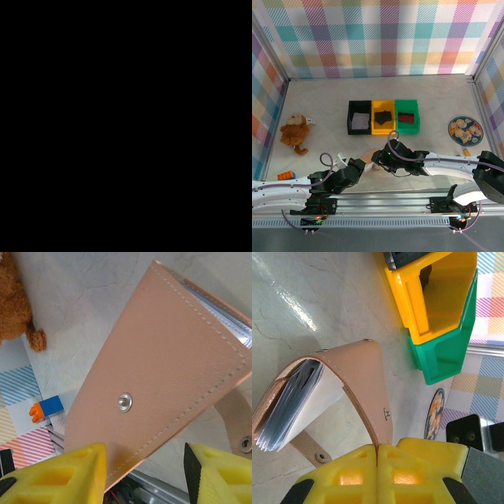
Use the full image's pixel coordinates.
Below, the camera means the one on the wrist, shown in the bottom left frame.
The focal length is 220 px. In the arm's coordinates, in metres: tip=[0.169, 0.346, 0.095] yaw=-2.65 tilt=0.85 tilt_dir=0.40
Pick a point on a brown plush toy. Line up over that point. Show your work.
Brown plush toy: pixel (0, 299)
Where the gripper would land: (145, 453)
Gap right in the picture ≈ -0.396 m
Gap up in the picture ≈ 0.046 m
Picture right, in the arm's axes = (cos(yaw), sin(yaw)) = (cos(-2.65), sin(-2.65)) = (-0.882, -0.472)
Picture up, in the arm's axes = (-sin(yaw), cos(yaw)) = (0.472, -0.882)
Move = gap right × picture right + gap up × picture up = -0.396 × (-0.882, -0.472) + 0.046 × (0.472, -0.882) = (0.371, 0.146) m
Goal = tip + move = (0.169, 0.346) + (0.371, 0.146) = (0.540, 0.492) m
Length of the move = √(0.371² + 0.146²) = 0.399 m
Lined up before moving (within 0.02 m)? 0.399 ≥ 0.02, so no
